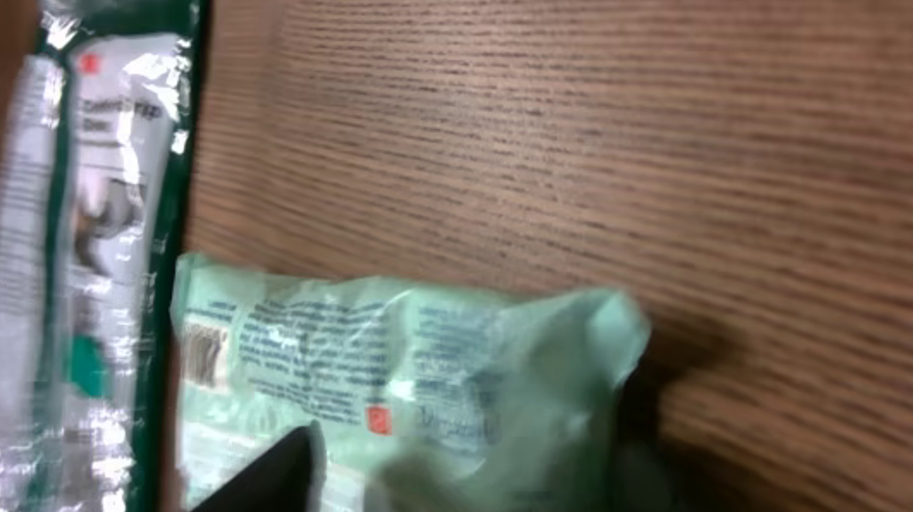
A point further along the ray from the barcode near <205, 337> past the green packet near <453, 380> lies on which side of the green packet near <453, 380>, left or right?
right
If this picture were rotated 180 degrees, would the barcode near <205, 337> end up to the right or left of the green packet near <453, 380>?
right
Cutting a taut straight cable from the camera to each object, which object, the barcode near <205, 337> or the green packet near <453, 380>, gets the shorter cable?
the green packet
